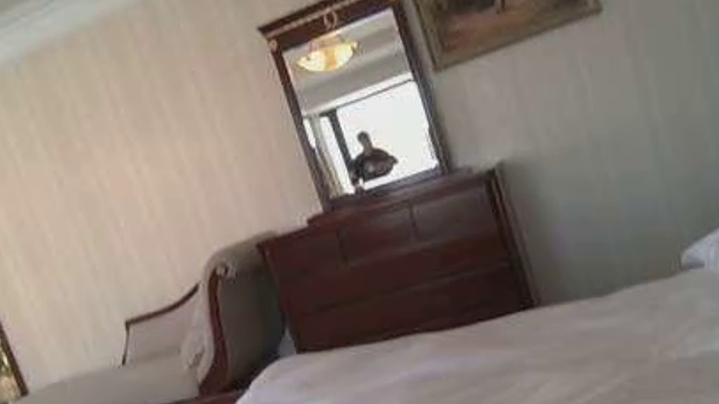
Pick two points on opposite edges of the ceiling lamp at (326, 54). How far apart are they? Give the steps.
Physical span ≈ 31.9 cm
Edge pixels: (298, 64), (358, 44)
Span in the image = √((358 - 298)² + (64 - 44)²) = 63 px
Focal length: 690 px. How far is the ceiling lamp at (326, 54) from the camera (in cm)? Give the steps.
Distance = focal length · physical span / span in the image = 690 · 31.9 / 63 = 349.4 cm
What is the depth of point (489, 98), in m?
3.320
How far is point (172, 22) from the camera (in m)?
3.625
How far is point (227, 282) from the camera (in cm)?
316.8
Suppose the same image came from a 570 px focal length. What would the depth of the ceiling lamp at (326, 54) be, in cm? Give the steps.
Distance = focal length · physical span / span in the image = 570 · 31.9 / 63 = 288.6 cm
